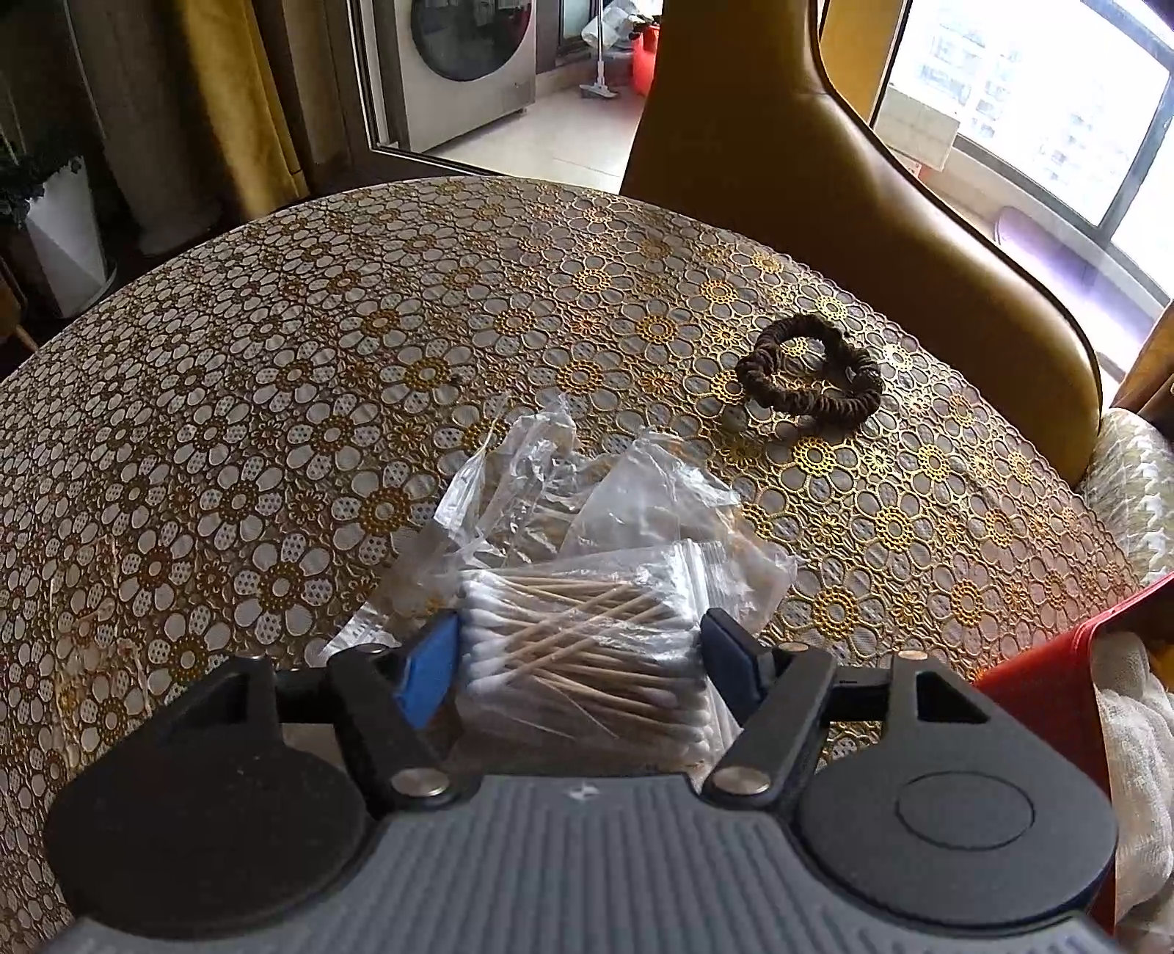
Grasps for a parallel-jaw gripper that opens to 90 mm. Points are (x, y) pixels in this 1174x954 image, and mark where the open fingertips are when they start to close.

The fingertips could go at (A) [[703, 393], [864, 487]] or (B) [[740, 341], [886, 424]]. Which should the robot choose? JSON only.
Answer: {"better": "B", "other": "slips"}

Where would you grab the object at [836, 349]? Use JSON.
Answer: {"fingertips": [[737, 341], [887, 426]]}

